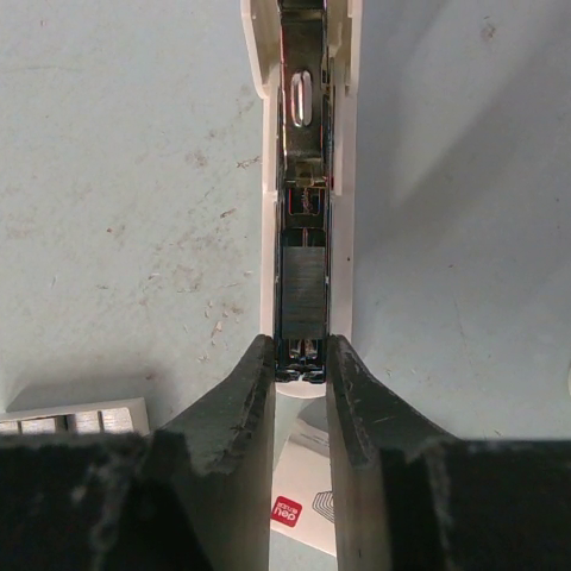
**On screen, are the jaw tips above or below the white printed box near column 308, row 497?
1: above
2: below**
1: above

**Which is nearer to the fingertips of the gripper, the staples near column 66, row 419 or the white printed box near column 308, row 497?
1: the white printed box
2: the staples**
1: the white printed box

